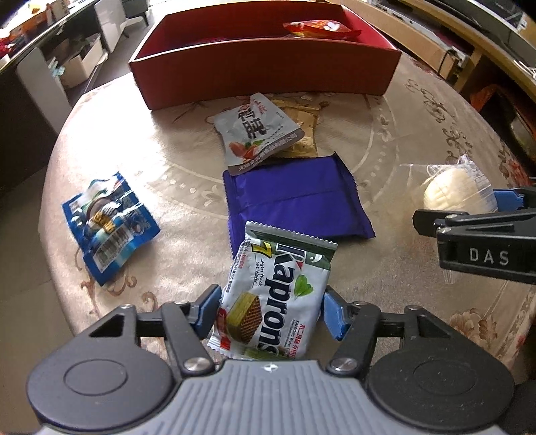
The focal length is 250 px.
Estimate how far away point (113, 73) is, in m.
0.698
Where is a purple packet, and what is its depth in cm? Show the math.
Position in the image: (295, 197)
Edges: (227, 211), (358, 193)
Size in the image = sqrt((358 - 227)^2 + (211 - 193)^2) = 132 px
Real size: about 9.4 cm
Depth = focal length * real size / size in the image = 250 * 9.4 / 132 = 17.8 cm
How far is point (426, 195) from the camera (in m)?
0.133
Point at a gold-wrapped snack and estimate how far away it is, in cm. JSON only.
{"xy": [303, 133], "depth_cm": 16.9}
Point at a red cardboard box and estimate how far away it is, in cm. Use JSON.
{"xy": [268, 73], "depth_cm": 19.8}
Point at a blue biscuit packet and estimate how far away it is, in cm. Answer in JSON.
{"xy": [109, 228], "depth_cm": 15.0}
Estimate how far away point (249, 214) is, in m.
0.162
